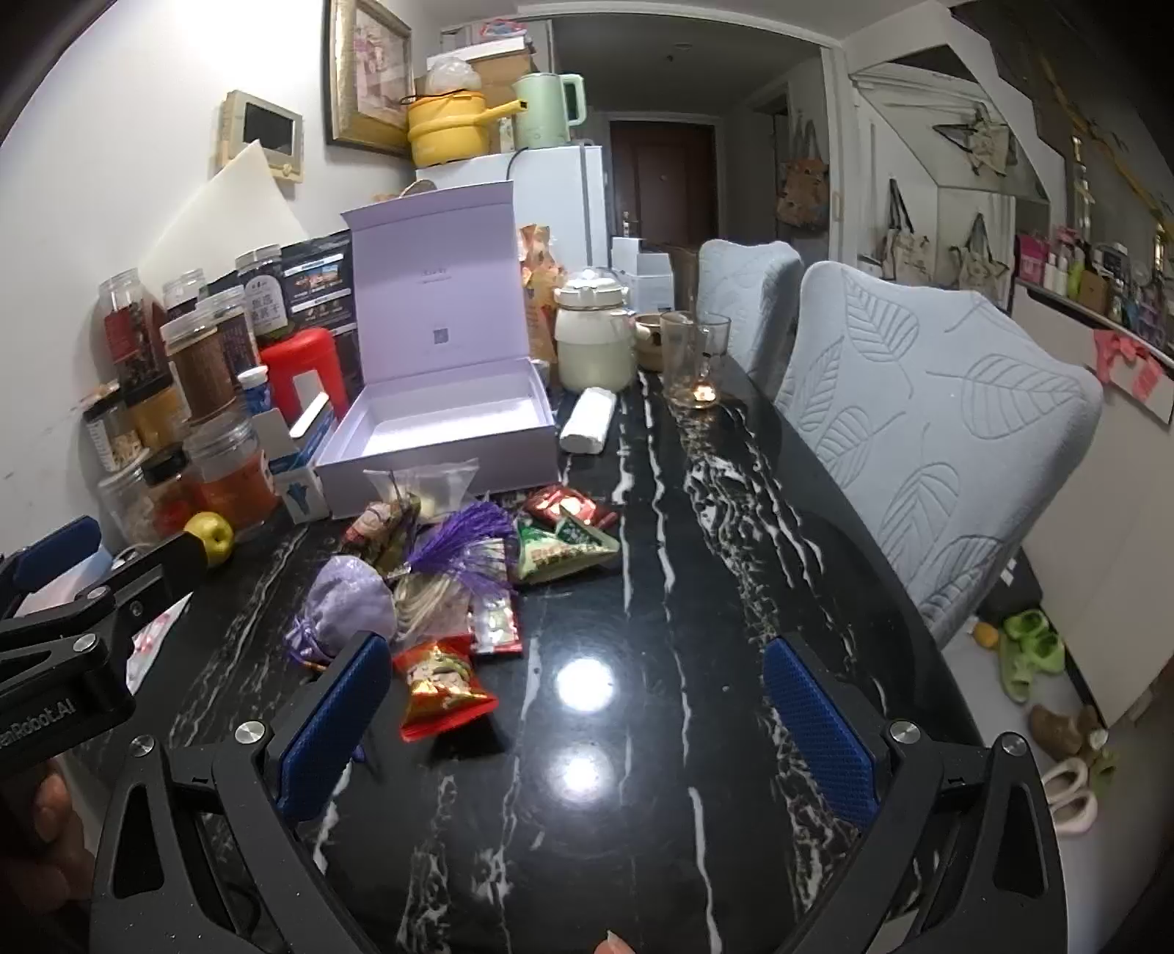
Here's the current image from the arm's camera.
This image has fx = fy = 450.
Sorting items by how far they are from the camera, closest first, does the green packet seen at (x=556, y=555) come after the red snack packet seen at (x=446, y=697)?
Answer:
yes
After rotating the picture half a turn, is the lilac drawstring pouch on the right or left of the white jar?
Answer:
right
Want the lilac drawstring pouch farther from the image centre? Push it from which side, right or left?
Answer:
right
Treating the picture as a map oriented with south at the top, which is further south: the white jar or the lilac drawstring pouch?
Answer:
the white jar
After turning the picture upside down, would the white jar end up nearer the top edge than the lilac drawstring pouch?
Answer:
no
